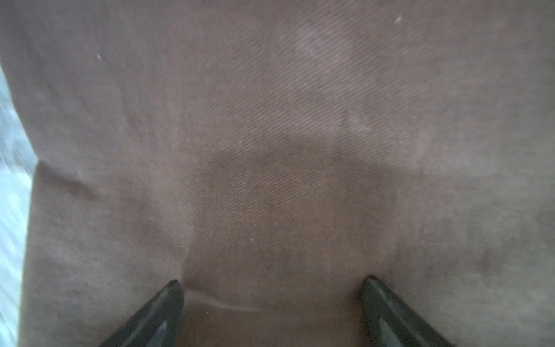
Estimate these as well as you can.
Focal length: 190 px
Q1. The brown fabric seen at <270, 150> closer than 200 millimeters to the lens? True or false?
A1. True

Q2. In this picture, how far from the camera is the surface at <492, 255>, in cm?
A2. Roughly 8.4 centimeters.

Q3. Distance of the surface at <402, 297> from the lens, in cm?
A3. 9.2 centimeters, roughly.

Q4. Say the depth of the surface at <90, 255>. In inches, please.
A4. 3.9 inches from the camera.

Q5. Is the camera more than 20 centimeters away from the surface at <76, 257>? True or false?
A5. False

